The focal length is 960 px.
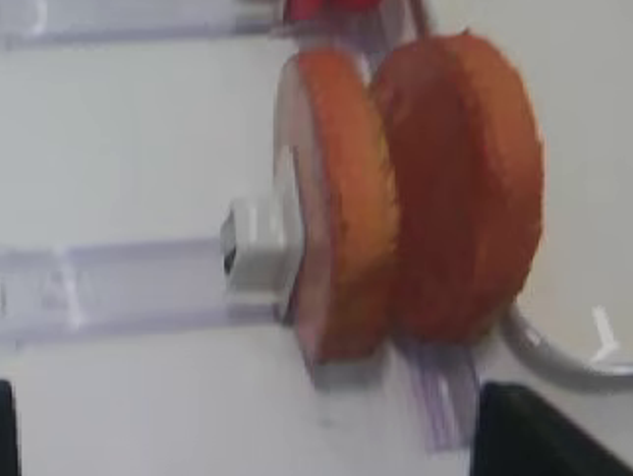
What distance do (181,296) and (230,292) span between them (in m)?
0.018

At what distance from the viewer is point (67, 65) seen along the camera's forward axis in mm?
369

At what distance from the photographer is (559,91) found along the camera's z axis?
39.9 cm

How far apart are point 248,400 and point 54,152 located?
11.7cm

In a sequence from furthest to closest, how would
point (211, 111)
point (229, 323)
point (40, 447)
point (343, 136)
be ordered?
point (211, 111) → point (229, 323) → point (40, 447) → point (343, 136)

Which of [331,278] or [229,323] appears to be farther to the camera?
[229,323]

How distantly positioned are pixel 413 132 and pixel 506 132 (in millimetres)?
41

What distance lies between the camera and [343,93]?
260mm

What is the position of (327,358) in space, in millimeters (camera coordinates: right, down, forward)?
(3, 36, 288)

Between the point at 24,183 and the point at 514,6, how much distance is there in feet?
0.719

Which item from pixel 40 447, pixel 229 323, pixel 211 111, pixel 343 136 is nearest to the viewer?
pixel 343 136

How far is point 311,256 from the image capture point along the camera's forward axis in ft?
0.911

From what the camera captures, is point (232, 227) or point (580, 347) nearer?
point (232, 227)

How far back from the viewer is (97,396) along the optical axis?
311mm

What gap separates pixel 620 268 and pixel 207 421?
6.39 inches

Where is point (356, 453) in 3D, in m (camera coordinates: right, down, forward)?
(0.013, 0.070, 0.318)

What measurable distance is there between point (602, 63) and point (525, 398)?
323 millimetres

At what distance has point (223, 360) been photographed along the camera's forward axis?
324 mm

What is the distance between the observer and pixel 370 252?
0.821 feet

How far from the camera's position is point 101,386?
0.312 metres

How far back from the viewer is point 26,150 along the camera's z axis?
0.349 m

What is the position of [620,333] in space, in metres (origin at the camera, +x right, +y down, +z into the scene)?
(0.106, 0.033, 0.353)

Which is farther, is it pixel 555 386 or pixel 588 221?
pixel 588 221
